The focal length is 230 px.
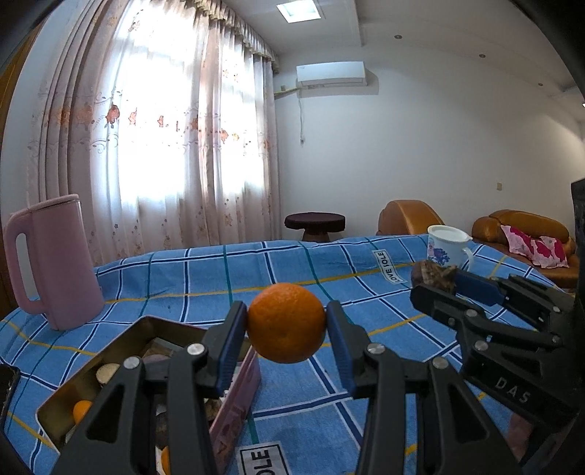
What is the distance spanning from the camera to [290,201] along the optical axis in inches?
103.51

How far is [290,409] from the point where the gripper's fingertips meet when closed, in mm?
109

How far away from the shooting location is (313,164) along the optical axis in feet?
8.02

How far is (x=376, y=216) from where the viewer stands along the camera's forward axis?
2.38 meters

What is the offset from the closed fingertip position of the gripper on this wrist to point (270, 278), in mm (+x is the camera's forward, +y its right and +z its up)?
(260, -27, -16)

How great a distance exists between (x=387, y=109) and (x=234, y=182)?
189.7 centimetres

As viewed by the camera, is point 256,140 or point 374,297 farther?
point 256,140

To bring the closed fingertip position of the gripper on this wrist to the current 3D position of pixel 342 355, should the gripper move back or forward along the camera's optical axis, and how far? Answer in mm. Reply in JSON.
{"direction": "back", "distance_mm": 49}

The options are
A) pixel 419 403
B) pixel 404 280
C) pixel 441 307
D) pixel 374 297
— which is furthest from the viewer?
pixel 404 280

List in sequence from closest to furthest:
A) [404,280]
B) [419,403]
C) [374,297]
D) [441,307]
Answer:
[419,403]
[441,307]
[374,297]
[404,280]

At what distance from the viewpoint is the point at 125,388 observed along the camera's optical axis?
4.9cm

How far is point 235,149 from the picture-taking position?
1.75m

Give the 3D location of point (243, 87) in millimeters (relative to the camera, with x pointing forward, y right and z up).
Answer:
(1683, -405, 1536)

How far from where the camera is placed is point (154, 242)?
1084 millimetres

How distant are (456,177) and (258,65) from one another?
8.410 feet

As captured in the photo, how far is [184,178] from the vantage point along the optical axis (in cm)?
124.7

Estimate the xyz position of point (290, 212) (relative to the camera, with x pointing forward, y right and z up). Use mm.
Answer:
(2659, 52, 450)

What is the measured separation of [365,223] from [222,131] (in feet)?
5.85

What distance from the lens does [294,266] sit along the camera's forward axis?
40.9cm

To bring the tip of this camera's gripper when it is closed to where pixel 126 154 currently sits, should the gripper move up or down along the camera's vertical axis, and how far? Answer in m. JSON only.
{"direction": "up", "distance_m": 0.501}

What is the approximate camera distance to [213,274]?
0.39 metres

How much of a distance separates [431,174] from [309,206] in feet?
4.99

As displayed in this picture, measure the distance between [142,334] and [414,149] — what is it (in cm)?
272.5

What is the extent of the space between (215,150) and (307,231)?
3.764 feet

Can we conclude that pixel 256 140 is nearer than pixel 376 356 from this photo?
No

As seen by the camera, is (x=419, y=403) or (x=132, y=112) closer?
(x=419, y=403)

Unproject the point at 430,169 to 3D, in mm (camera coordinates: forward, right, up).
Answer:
(2032, 1637, 911)
